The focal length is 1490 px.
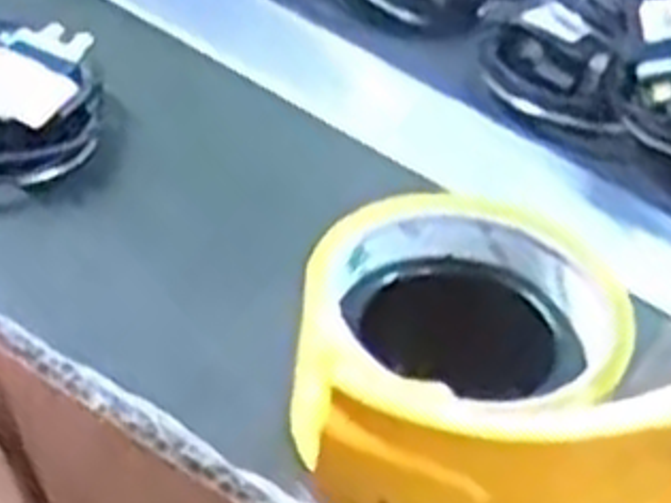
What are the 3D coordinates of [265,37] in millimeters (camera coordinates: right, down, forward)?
(-29, -88, 620)

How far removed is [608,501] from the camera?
405 millimetres

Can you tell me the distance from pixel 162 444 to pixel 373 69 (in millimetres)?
347

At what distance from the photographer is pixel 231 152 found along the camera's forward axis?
558mm

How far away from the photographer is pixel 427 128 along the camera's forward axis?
59.0cm

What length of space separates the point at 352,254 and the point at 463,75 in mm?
175

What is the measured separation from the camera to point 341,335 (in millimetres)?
399

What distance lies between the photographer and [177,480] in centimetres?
27.4

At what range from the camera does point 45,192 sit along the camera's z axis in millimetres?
528

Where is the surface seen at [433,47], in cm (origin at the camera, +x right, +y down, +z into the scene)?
(3.9, -8.0, 59.6)

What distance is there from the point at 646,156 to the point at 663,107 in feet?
0.091

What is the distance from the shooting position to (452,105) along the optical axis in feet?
1.918

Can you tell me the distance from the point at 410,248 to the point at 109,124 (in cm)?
15.4

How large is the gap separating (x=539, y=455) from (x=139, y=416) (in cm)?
14.6

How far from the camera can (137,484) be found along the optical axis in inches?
11.07

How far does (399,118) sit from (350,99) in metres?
0.024

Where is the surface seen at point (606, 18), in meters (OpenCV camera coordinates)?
(0.102, -0.088, 0.567)

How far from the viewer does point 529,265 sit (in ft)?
1.469
